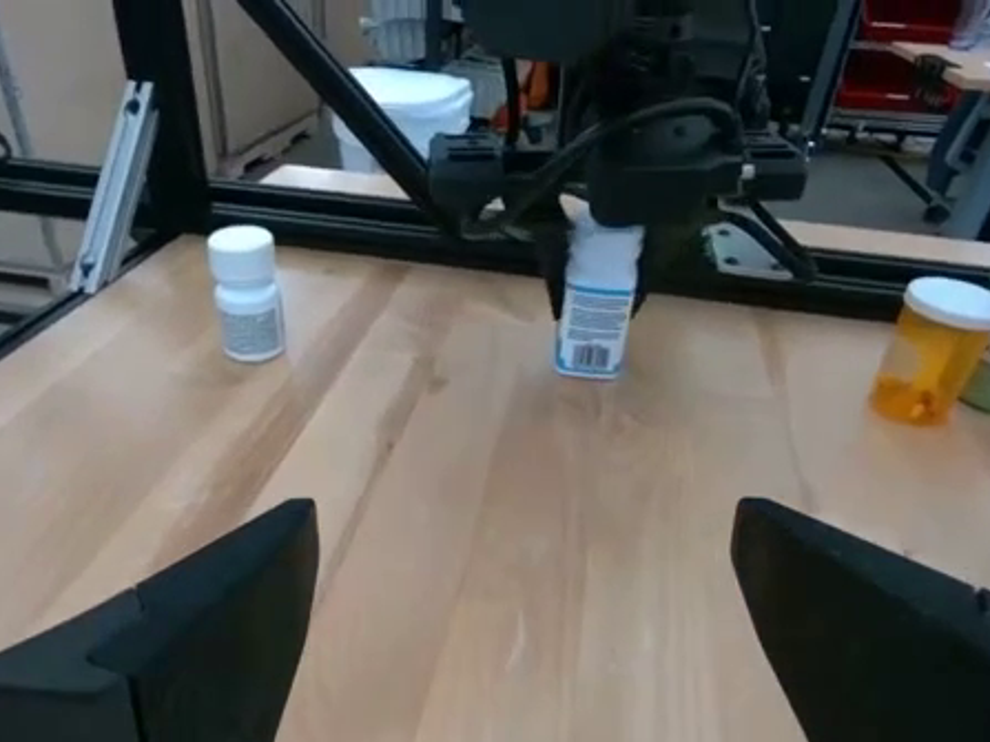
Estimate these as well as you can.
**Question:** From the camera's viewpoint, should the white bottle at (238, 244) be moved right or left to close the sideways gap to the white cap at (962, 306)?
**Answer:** Right

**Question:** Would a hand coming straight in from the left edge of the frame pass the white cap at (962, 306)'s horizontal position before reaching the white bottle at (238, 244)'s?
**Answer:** No

